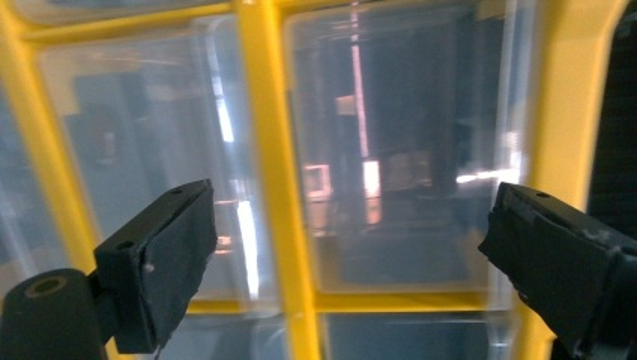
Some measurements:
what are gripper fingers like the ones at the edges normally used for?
they're used for grasping and holding objects.
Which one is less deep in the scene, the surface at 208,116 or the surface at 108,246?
the surface at 108,246
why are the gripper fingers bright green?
they aren't green, they're black
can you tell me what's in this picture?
a close, slightly blurry view of a yellow frame with clear panels or bins in it, with two black gripper fingers at the sides.
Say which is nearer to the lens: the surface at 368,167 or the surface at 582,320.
the surface at 582,320
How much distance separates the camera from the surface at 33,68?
12.2 cm
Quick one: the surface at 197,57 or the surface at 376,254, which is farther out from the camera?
the surface at 376,254
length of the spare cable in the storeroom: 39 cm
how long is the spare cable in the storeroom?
39 cm
